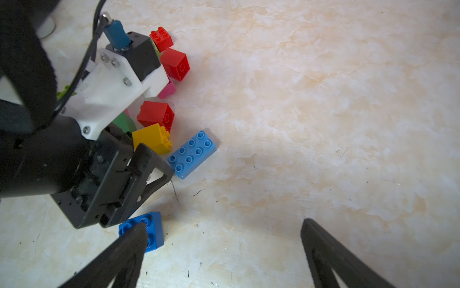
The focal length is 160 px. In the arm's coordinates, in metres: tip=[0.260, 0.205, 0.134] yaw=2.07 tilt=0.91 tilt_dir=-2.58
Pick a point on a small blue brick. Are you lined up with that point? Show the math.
Small blue brick: pixel (186, 159)
Where the gripper would land, going straight down: (233, 225)
Gap right in the picture ≈ -0.062 m
Gap up in the picture ≈ 0.075 m
Picture right, in the arm's axes = (cos(yaw), sin(yaw)) = (cos(2.07), sin(2.07)) = (-0.479, 0.878)
Picture up, in the arm's axes = (-sin(yaw), cos(yaw)) = (-0.878, -0.479)
Move = gap right × picture right + gap up × picture up = -0.062 × (-0.479, 0.878) + 0.075 × (-0.878, -0.479) = (-0.036, -0.090) m
Target = tip + move = (0.260, 0.205) + (-0.036, -0.090) = (0.224, 0.115) m
Distance to move = √((-0.036)² + (-0.090)²) = 0.097 m
Lined up (within 0.02 m)? 0.097 ≥ 0.02, so no
